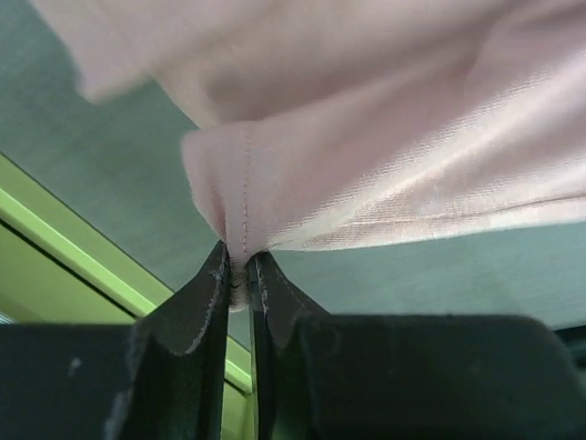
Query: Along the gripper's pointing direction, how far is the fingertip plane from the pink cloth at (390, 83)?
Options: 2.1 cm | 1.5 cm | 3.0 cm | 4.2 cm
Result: 4.2 cm
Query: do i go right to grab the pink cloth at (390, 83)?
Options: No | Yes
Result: Yes
